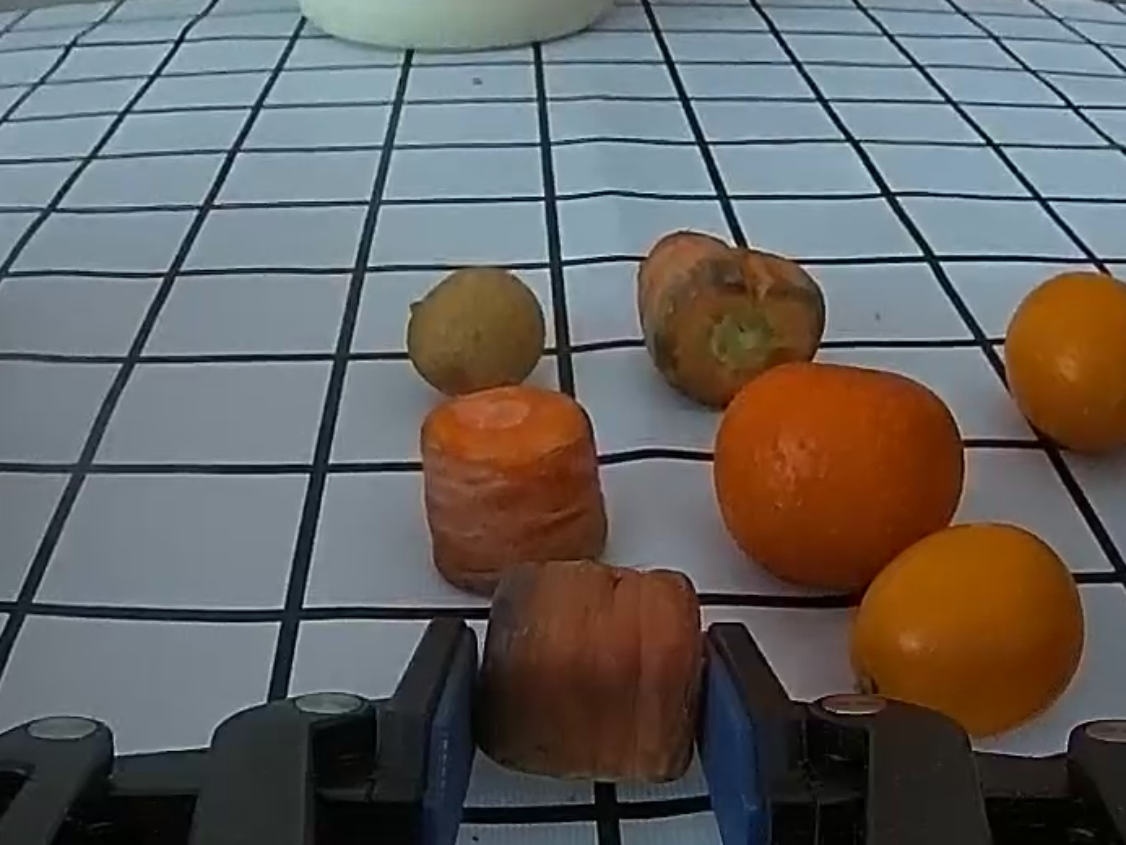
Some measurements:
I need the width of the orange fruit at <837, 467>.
0.039 m
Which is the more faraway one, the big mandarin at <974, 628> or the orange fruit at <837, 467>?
The orange fruit
